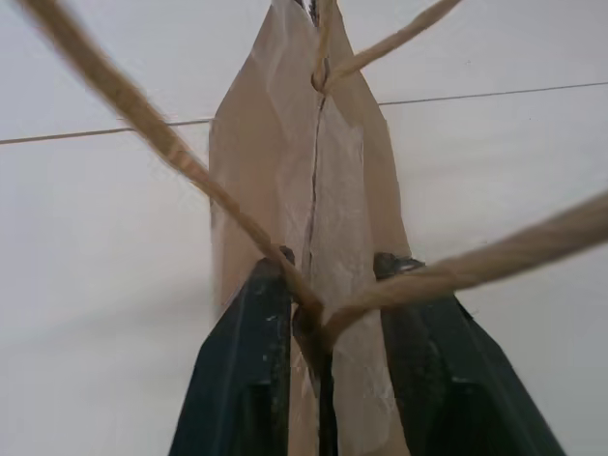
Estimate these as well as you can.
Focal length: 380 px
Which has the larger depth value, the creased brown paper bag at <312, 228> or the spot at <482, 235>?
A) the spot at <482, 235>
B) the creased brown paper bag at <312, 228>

A

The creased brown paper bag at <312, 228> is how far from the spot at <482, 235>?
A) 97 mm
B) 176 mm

B

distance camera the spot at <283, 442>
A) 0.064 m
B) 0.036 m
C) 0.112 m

A

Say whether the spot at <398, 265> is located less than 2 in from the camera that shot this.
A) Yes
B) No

B

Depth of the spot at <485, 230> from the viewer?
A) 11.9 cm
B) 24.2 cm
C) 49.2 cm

B

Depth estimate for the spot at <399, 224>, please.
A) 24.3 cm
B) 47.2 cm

A

